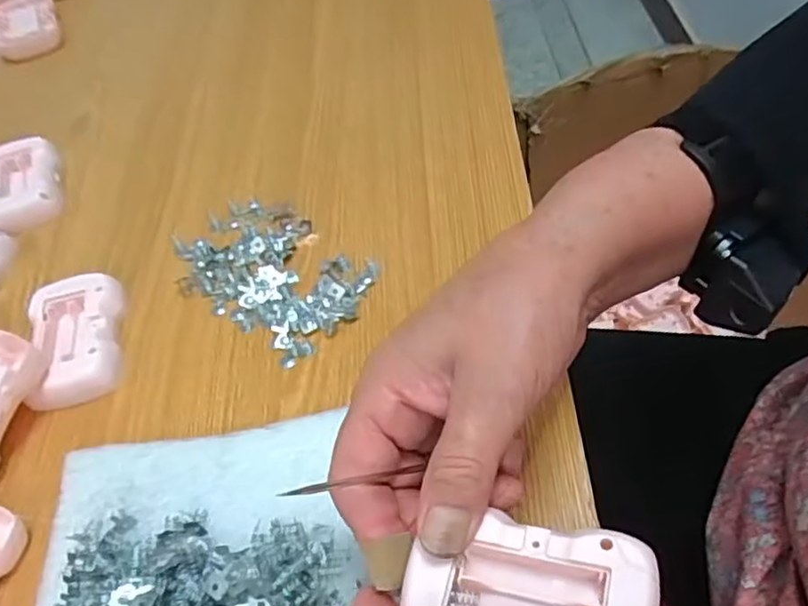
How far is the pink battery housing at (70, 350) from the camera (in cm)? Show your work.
Endpoints: (76, 275), (76, 406)
Real span ≈ 7.7 cm
Span in the image = 406 - 275 = 131 px
Focal length ≈ 660 px
Distance = focal length · real span / span in the image = 660 · 7.7 / 131 = 38.8 cm
